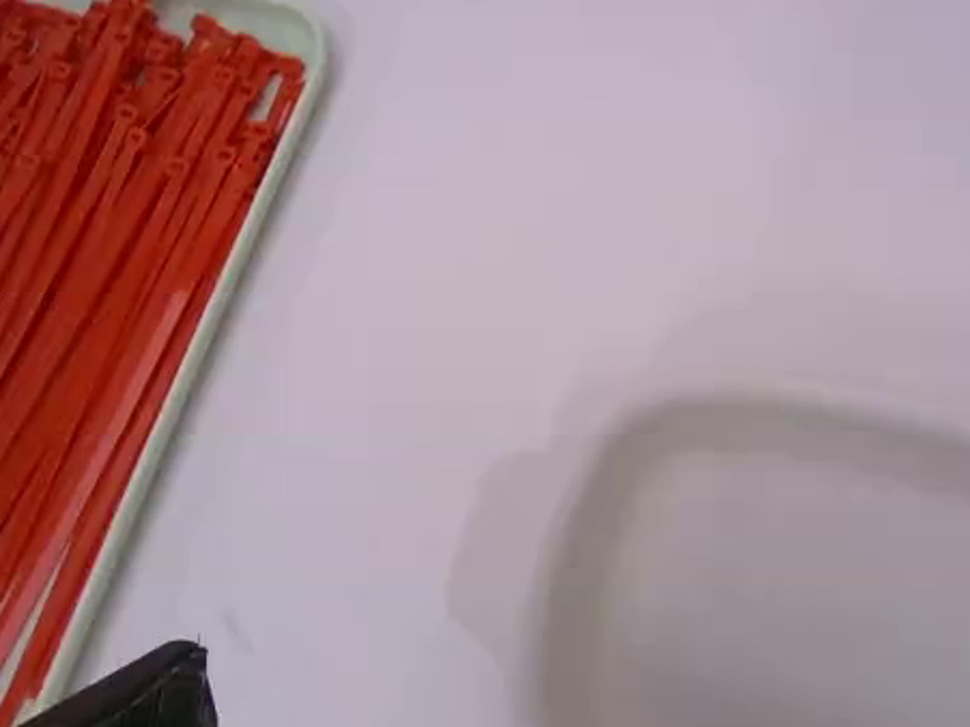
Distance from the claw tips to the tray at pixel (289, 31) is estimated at 36.3 cm.
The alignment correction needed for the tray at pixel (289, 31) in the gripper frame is 14.6 cm left and 4.8 cm up.
